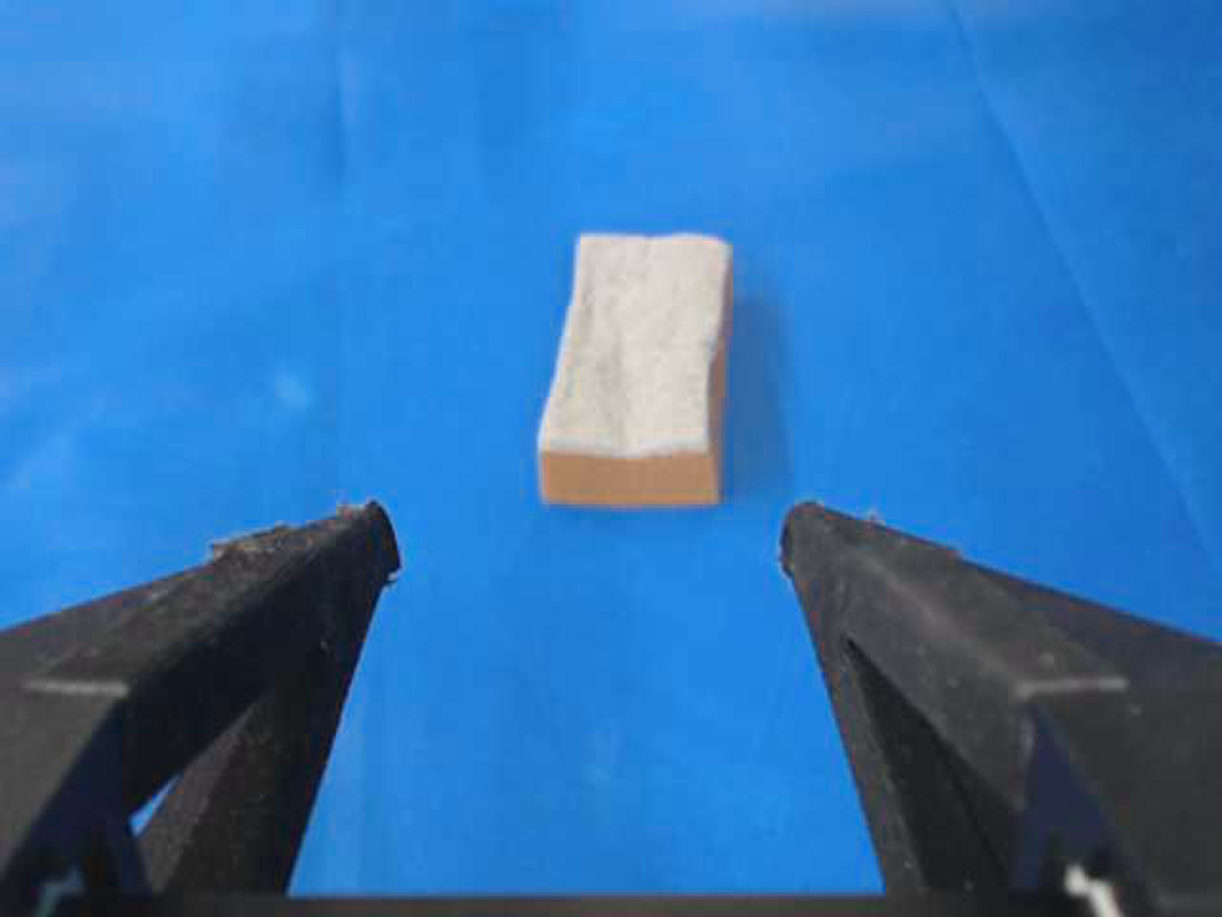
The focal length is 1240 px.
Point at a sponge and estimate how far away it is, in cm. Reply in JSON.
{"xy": [634, 365], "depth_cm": 41.3}
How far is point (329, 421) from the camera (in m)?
0.449
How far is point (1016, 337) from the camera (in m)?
0.434
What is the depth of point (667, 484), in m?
0.397
